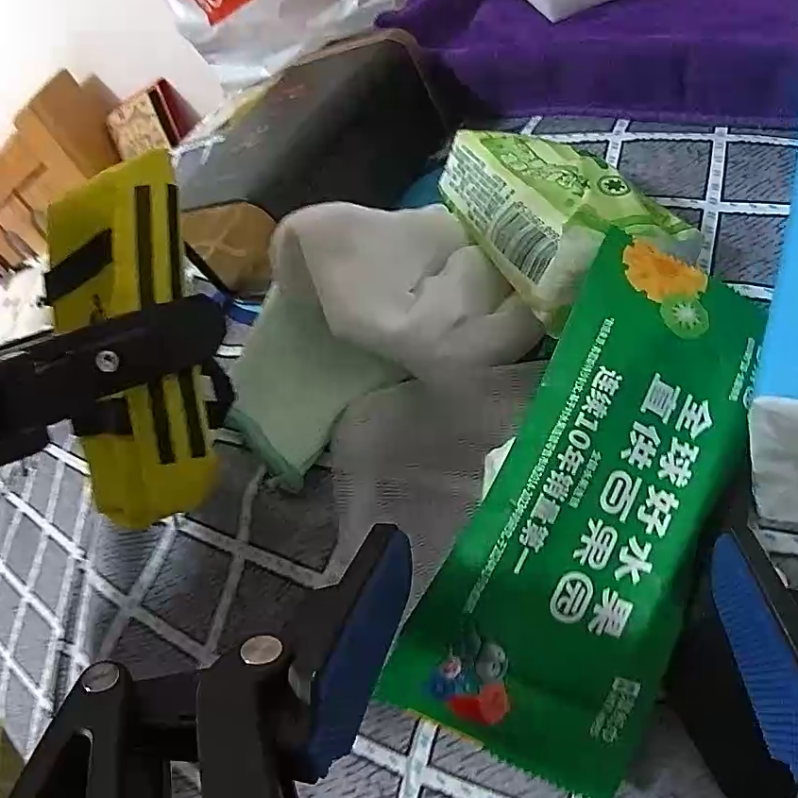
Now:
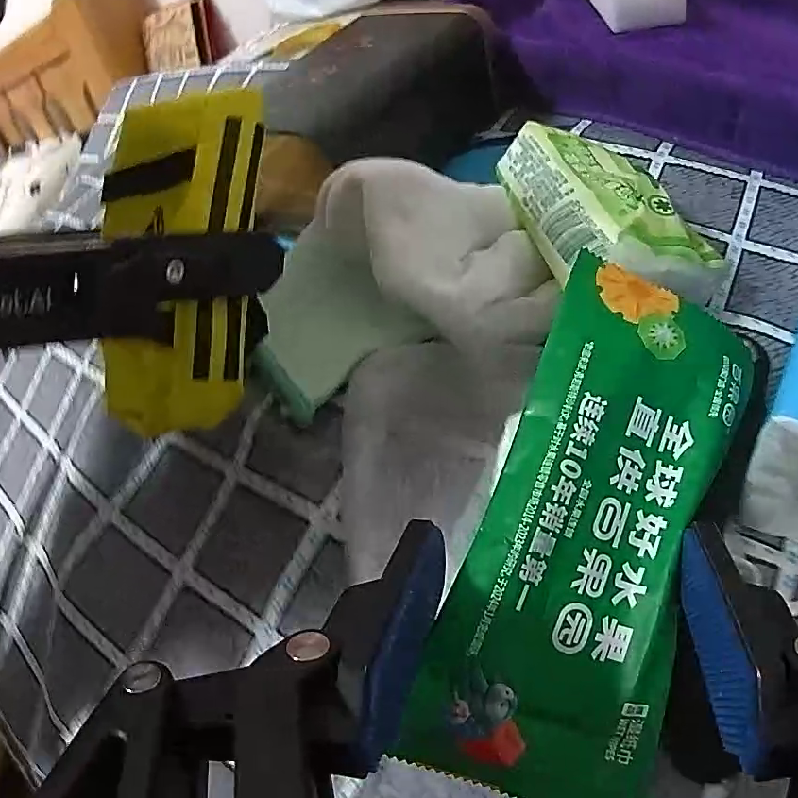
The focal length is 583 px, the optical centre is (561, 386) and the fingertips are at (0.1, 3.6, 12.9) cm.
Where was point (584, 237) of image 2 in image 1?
[533, 238]
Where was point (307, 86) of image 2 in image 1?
[243, 150]
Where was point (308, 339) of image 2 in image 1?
[284, 404]
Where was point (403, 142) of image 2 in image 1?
[349, 183]
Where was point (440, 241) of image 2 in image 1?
[385, 275]
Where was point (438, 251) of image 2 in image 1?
[386, 286]
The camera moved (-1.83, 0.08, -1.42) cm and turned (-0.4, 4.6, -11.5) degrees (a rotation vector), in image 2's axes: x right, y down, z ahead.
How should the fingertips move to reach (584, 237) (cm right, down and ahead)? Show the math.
In image 1: (533, 238)
Lens distortion: small
Without the rotation = (533, 238) rotated by (0.4, -4.6, 11.5) degrees = (517, 226)
Parallax in x = 517 - 584 = -67 px
Pixels from centre = 517 - 561 = -44 px
Depth = (focal length · move right - pixels from centre · move ahead) / parallax = (583 · (-1.83) - (-44) · (-1.42)) / (-67) = (-1066.89 - 62.48) / (-67) = -1129.37 / (-67) = 16.9 cm
Right of the camera = (x - centre x) · depth / focal length = (584 - 561) · 16.9 / 583 = 0.7 cm
Down from the camera = (y - centre y) · depth / focal length = (237 - 386) · 16.9 / 583 = -4.3 cm
Offset = (right, down, depth) - fingertips = (0.7, -4.3, 16.9) - (0.1, 3.6, 12.9) = (0.6, -7.9, 4.0) cm
Between the fingers? no
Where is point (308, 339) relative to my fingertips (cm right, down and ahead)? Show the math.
In image 1: (284, 404)
Lens distortion: large, but it mostly cancels out here
Without the rotation = (284, 404) rotated by (0.4, -4.6, 11.5) degrees = (227, 338)
Parallax in x = 227 - 308 = -81 px
Pixels from centre = 227 - 561 = -334 px
Depth = (focal length · move right - pixels from centre · move ahead) / parallax = (583 · (-1.83) - (-334) · (-1.42)) / (-81) = (-1066.89 - 474.28) / (-81) = -1541.17 / (-81) = 19.0 cm
Right of the camera ≈ -8.9 cm
Down from the camera ≈ -1.7 cm
Offset = (right, down, depth) - fingertips = (-8.9, -1.7, 19.0) - (0.1, 3.6, 12.9) = (-9.0, -5.3, 6.1) cm
Between the fingers? no
